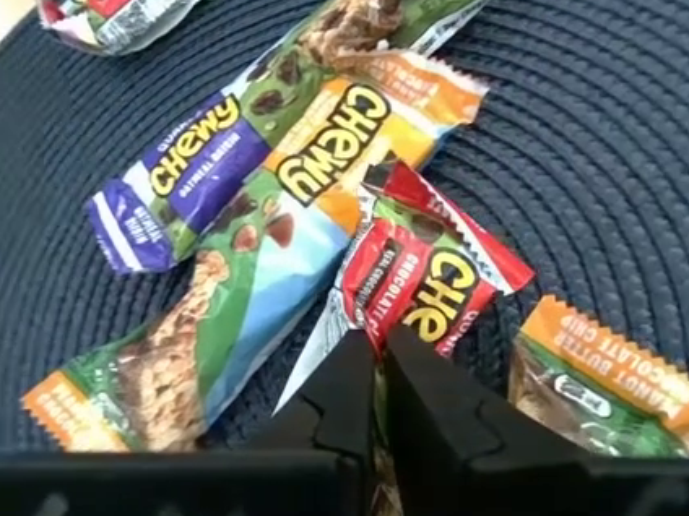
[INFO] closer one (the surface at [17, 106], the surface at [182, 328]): The surface at [182, 328].
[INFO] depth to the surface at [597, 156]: 12.9 centimetres.
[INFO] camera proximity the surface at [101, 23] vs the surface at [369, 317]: The surface at [369, 317].
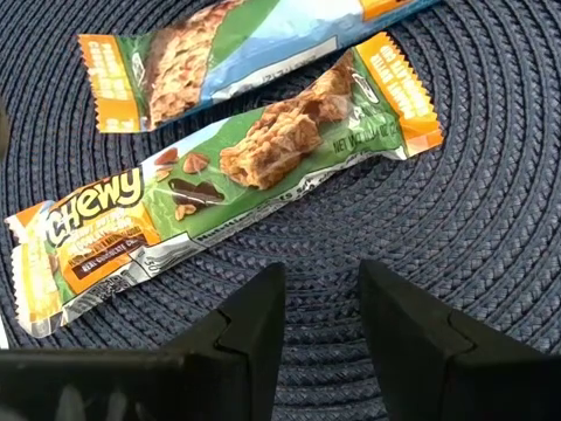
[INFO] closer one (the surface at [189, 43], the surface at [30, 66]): The surface at [189, 43].
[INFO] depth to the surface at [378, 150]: 11.1 centimetres.
